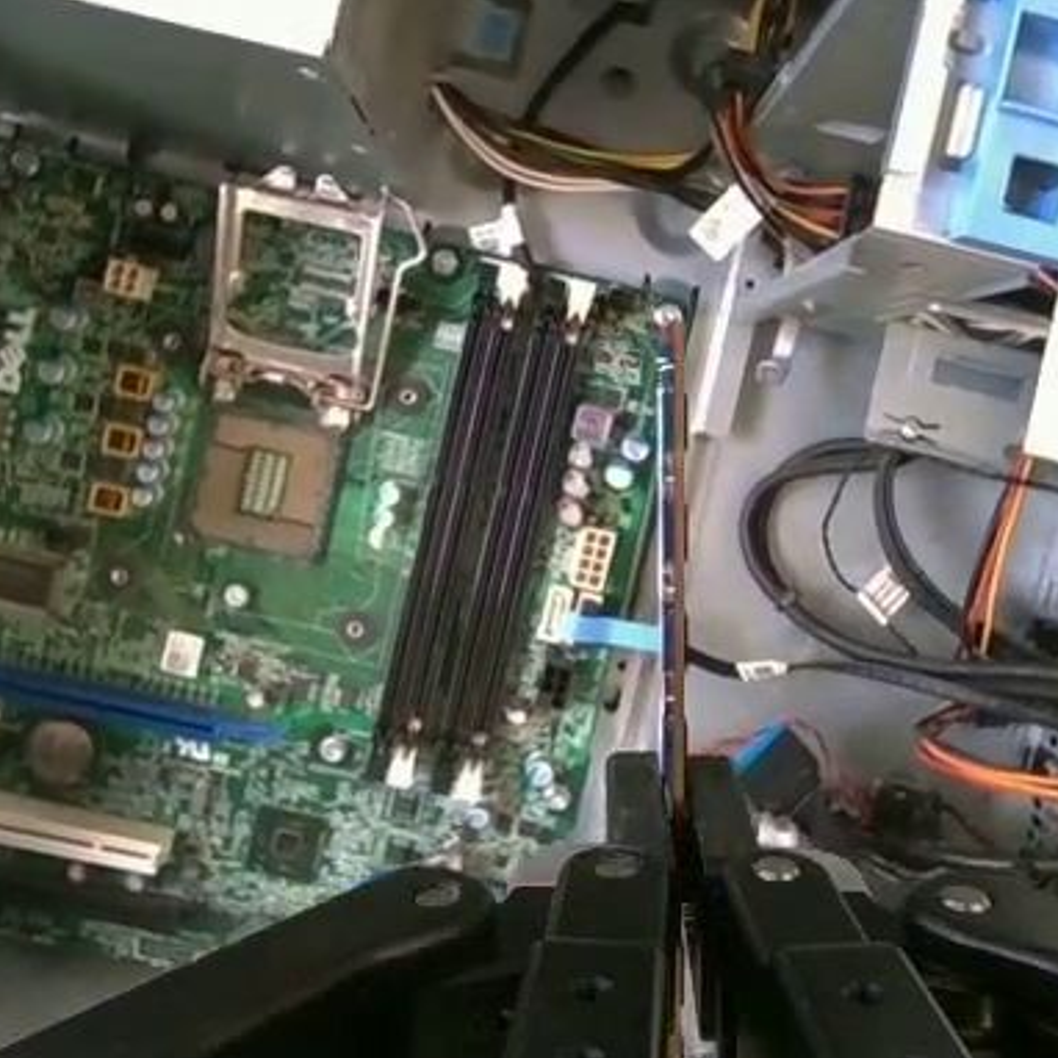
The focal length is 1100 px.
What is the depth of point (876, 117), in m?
0.28
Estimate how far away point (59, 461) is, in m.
0.34
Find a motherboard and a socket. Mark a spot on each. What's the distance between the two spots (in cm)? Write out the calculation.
Motherboard: pixel (45, 469), depth ≈ 33.7 cm
Socket: pixel (294, 441), depth ≈ 33.9 cm
Gap across the image ≈ 7.8 cm
Depth gap = 33.9 - 33.7 = 0.2 cm
Distance = sqrt(gap across the image^2 + depth gap^2) = sqrt(7.8^2 + 0.2^2) = 7.8 cm
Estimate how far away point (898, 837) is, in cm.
32.2
